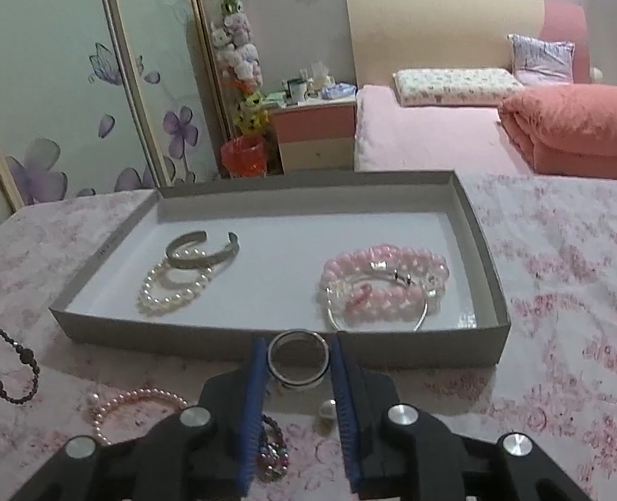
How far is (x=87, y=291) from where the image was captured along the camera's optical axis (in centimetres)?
29.5

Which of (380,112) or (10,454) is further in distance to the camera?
(380,112)

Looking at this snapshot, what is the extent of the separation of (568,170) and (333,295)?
43.43 inches

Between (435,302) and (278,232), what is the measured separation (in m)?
0.164

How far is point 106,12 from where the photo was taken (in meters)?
1.185

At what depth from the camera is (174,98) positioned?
1753mm

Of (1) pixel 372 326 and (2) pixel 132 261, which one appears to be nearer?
(1) pixel 372 326

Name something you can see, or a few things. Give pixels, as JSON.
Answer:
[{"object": "white pearl bracelet", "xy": [176, 295]}, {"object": "silver-and-black bangle", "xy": [296, 358]}, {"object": "loose pearl", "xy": [327, 410]}, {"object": "silver cuff", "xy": [201, 247]}, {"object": "pink pearl strand", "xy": [132, 402]}, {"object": "black bead string", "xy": [3, 362]}]

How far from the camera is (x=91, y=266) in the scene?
0.995 ft

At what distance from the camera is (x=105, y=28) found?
1.206m

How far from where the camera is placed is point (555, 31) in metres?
1.593

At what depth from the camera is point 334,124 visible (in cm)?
192.6

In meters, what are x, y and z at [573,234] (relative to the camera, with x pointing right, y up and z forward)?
(0.245, 0.015, 0.290)

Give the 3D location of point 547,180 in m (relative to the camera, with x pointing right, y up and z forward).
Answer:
(0.280, 0.081, 0.377)

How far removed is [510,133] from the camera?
127.0 cm

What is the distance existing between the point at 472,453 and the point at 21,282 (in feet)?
1.535

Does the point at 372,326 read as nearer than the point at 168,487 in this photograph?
No

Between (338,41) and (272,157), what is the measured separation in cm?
79.8
